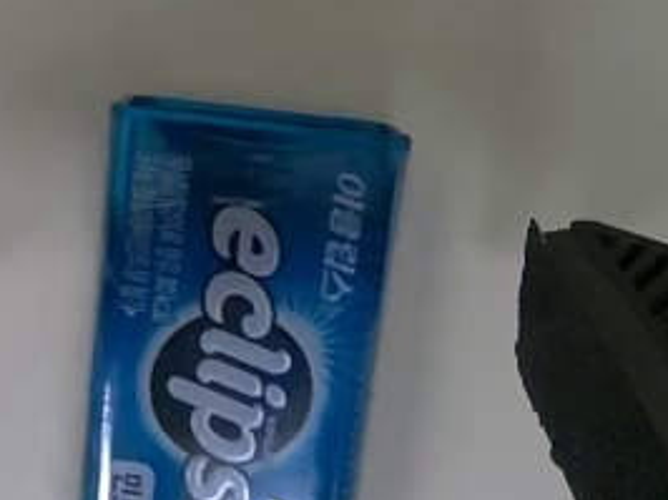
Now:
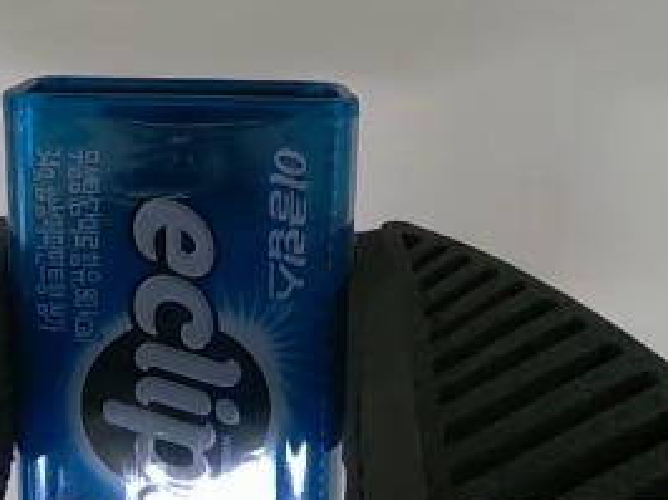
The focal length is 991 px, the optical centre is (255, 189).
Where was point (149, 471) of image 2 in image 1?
moved
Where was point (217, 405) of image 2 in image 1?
moved
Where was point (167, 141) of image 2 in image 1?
moved
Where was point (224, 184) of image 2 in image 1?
moved
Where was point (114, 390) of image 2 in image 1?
moved
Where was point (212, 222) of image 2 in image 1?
moved
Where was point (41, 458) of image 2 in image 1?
on the gripper
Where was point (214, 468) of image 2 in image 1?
moved
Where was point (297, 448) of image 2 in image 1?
moved
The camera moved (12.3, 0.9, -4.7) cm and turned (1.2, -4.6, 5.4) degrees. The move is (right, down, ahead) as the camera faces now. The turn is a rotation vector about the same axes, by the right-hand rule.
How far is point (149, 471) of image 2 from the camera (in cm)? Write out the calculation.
Same point in image 1: it moved, so can't triangulate
Depth by eye ~ 10.9 cm
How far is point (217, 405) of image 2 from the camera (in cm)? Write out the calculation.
Same point in image 1: it moved, so can't triangulate
Depth by eye ~ 10.8 cm
